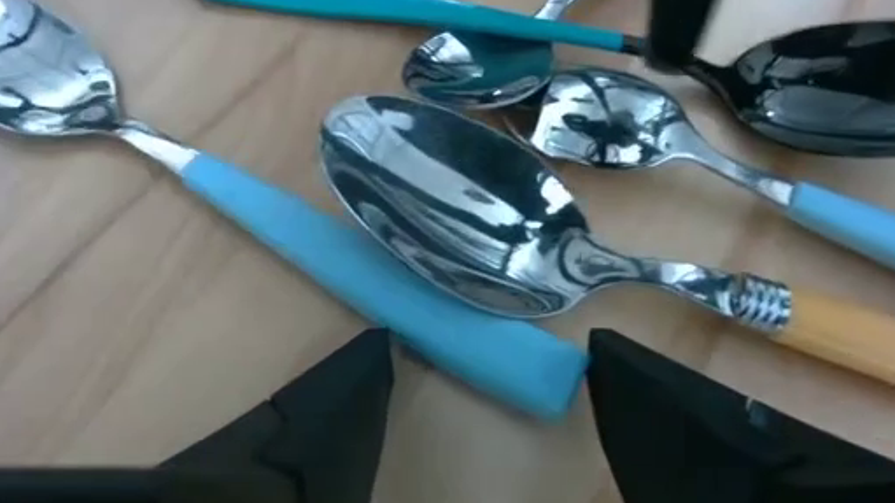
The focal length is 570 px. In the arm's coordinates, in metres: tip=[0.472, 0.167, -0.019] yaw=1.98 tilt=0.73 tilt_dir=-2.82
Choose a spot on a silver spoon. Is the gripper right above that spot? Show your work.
Silver spoon: pixel (18, 49)
Going straight down, the gripper lands at: (486, 349)
Gap right in the image ~ -0.103 m
Gap up in the image ~ 0.065 m
Image right, in the arm's axes = (cos(yaw), sin(yaw)) = (cos(1.98), sin(1.98)) = (-0.398, 0.917)
Image up, in the arm's axes = (-sin(yaw), cos(yaw)) = (-0.917, -0.398)
Move = gap right * image right + gap up * image up = -0.103 * (-0.398, 0.917) + 0.065 * (-0.917, -0.398) = (-0.019, -0.120) m
New position = tip + move = (0.472, 0.167) + (-0.019, -0.120) = (0.453, 0.047) m
Distance to move = sqrt((-0.019)**2 + (-0.120)**2) = 0.121 m
Lined up (within 0.02 m)? 0.121 >= 0.02, so no
